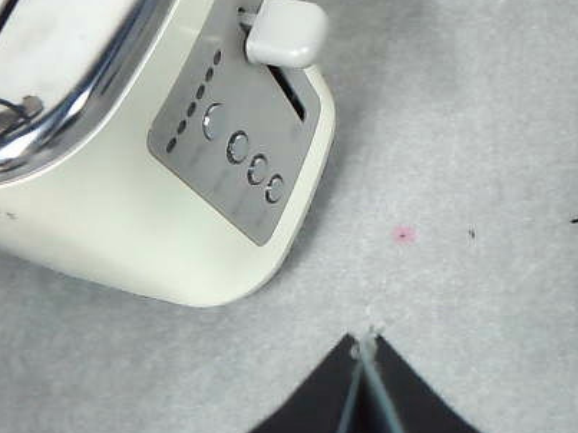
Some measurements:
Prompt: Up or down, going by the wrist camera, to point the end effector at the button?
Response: up

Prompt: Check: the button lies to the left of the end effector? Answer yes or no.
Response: Yes.

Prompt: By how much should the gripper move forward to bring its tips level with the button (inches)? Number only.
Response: 5.5

